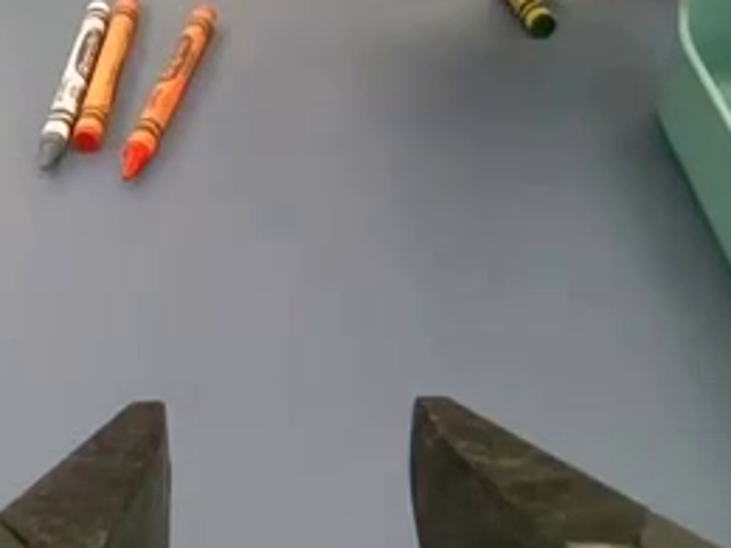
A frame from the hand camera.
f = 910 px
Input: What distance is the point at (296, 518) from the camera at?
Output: Estimated at 20.3 cm.
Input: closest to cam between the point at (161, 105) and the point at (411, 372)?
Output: The closer one is the point at (411, 372).
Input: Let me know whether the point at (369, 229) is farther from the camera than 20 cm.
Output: yep
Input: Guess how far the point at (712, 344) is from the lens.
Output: 24.8 cm.
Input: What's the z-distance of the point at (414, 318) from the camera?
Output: That's 24.7 cm.
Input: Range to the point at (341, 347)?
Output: Around 23.8 cm.
